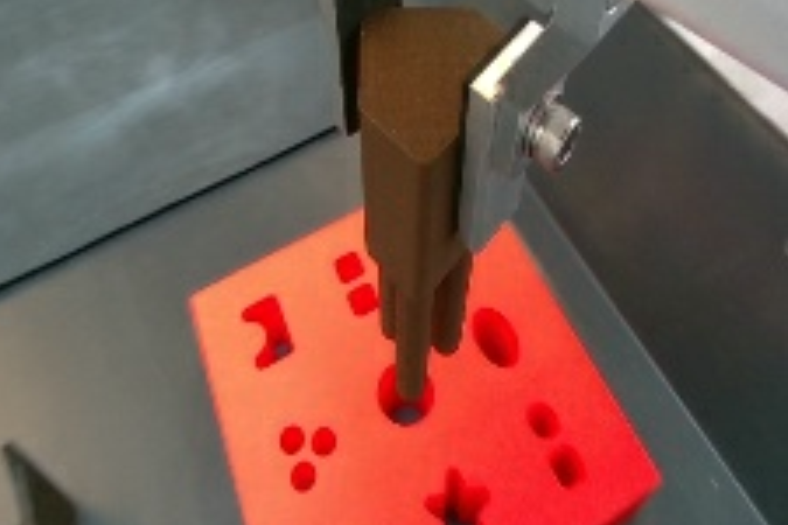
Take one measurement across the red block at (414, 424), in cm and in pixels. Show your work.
Actual span ≈ 22.7 cm
Edges: (247, 523), (573, 331)
Span in pixels = √((573 − 247)² + (523 − 331)²) = 378 px
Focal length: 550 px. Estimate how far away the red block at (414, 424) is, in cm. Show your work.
Depth = focal length × actual span ÷ span in pixels = 550 × 22.7 ÷ 378 = 33.0 cm
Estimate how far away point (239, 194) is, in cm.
50.3
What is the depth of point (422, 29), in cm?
13.5
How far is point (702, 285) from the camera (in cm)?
35.9
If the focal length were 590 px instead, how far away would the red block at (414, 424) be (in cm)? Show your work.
Depth = focal length × actual span ÷ span in pixels = 590 × 22.7 ÷ 378 = 35.4 cm
